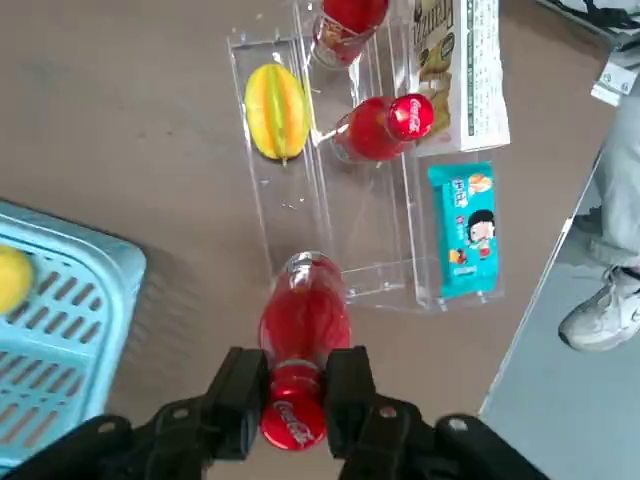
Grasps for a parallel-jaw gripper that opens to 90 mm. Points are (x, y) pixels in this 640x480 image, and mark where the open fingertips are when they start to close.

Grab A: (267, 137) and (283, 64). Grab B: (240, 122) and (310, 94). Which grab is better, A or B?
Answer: B

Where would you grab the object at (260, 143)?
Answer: [[239, 120], [312, 97]]

